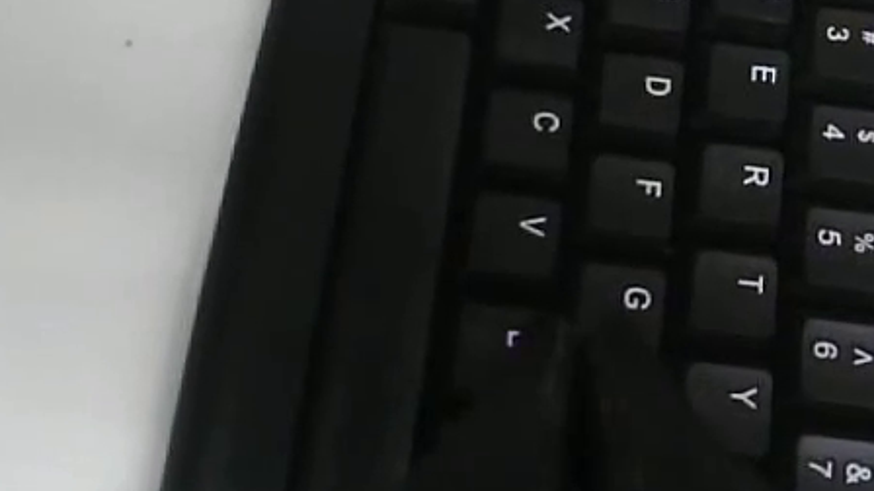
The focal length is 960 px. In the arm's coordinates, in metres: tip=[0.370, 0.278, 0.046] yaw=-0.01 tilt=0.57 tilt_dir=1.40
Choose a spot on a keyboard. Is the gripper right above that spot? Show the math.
Keyboard: at (656, 32)
Going straight down, the gripper lands at: (550, 421)
Offset right in the image ≈ 0.017 m
Offset up in the image ≈ 0.067 m
Image right, in the arm's axes = (cos(yaw), sin(yaw)) = (cos(-0.01), sin(-0.01)) = (1.000, -0.010)
Image up, in the arm's axes = (-sin(yaw), cos(yaw)) = (0.010, 1.000)
Move = offset right * image right + offset up * image up = 0.017 * (1.000, -0.010) + 0.067 * (0.010, 1.000) = (0.018, 0.067) m
Target = tip + move = (0.370, 0.278) + (0.018, 0.067) = (0.388, 0.345) m
Distance to move = sqrt(0.018^2 + 0.067^2) = 0.069 m
Lined up (within 0.02 m)? 0.069 >= 0.02, so no
